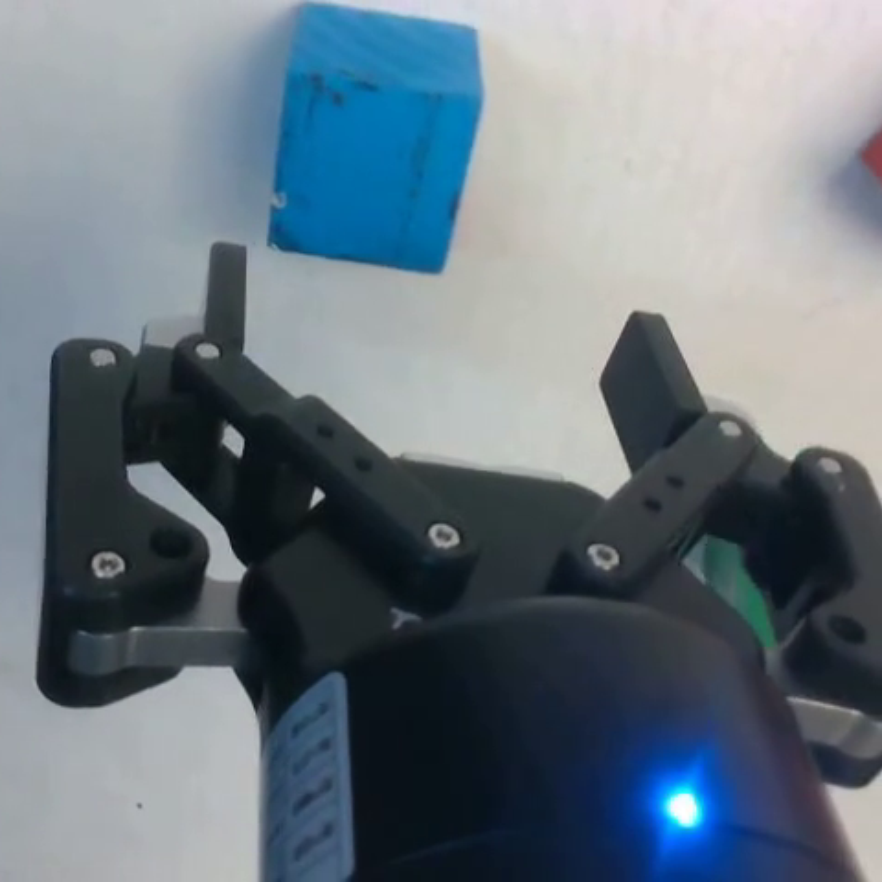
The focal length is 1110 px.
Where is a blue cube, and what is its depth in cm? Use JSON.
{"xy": [383, 92], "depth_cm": 27.5}
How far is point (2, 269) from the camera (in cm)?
37.2
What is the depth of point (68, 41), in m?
0.323
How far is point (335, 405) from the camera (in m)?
0.396
